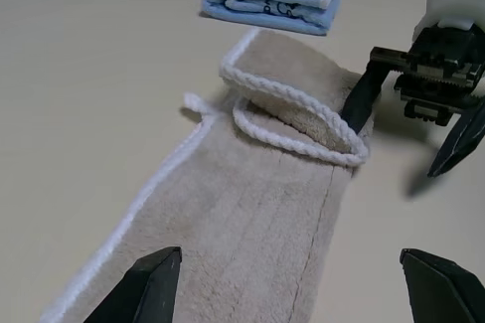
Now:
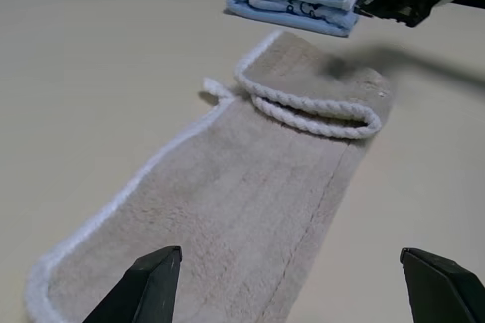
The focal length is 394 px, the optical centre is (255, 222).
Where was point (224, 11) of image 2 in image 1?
[199, 14]
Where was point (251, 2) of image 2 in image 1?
[227, 4]
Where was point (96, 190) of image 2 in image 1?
[89, 229]
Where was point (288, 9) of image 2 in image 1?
[265, 10]
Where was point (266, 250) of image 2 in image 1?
[272, 283]
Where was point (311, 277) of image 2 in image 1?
[318, 305]
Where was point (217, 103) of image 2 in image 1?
[200, 121]
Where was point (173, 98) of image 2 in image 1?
[156, 118]
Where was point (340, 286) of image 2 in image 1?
[348, 312]
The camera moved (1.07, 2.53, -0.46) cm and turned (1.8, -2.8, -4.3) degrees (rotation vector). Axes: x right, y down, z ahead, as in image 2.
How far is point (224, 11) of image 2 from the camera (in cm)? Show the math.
Match in image 1: (199, 14)
Lens distortion: small
With the camera's turn undone = (199, 14) rotated by (-1.8, 2.8, 4.3) degrees = (234, 28)
Parallax in y = 28 - 11 = 17 px
Pixels from centre = 28 - 222 = -194 px
Depth = (focal length * move down - pixels from centre * move ahead) / parallax = (394 * 2.53 - (-194) * (-0.46)) / 17 = (996.82 - 89.24) / 17 = 907.58 / 17 = 53.4 cm
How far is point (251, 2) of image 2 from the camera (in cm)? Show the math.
Match in image 1: (227, 4)
Lens distortion: small
With the camera's turn undone = (227, 4) rotated by (-1.8, 2.8, 4.3) degrees = (262, 19)
Parallax in y = 19 - 2 = 17 px
Pixels from centre = 19 - 222 = -203 px
Depth = (focal length * move down - pixels from centre * move ahead) / parallax = (394 * 2.53 - (-203) * (-0.46)) / 17 = (996.82 - 93.38) / 17 = 903.44 / 17 = 53.1 cm
